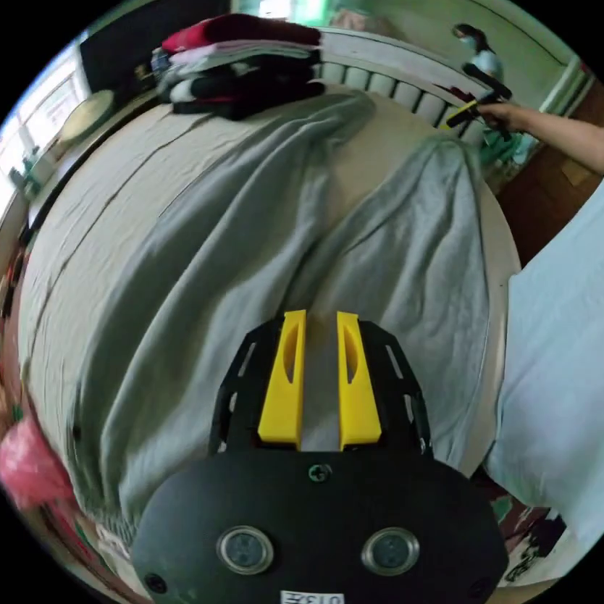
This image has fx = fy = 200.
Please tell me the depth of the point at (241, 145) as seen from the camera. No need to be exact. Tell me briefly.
The point at (241, 145) appears at a camera distance of 30cm.

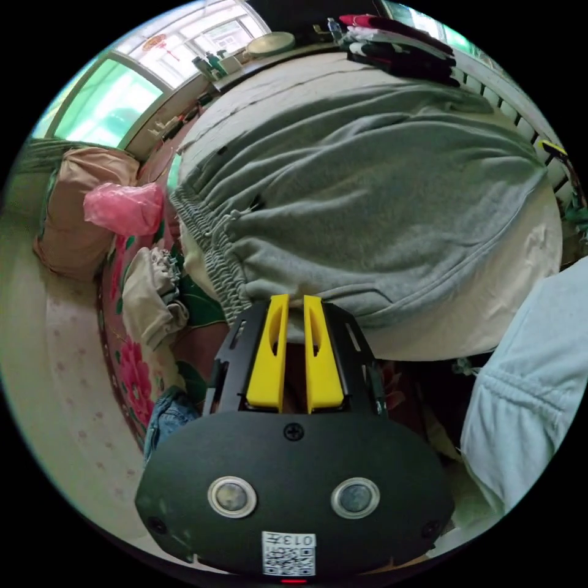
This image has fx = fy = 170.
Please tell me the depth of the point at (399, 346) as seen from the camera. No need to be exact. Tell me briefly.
The point at (399, 346) appears at a camera distance of 19cm.

